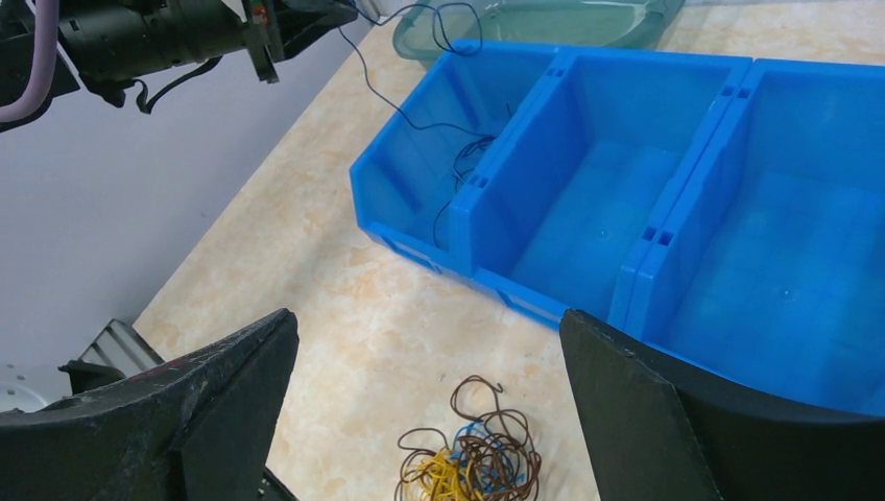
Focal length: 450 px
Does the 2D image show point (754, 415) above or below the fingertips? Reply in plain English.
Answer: Point (754, 415) appears below the fingertips in the 2D image.
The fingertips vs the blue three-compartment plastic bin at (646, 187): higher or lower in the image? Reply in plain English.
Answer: The fingertips are lower in the image.
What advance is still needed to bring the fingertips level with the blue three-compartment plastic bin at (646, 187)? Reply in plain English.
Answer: Only counting the approach direction, the blue three-compartment plastic bin at (646, 187) is forward of the fingertip plane by 10.1 inches.
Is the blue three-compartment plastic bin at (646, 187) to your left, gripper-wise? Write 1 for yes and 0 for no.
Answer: 0
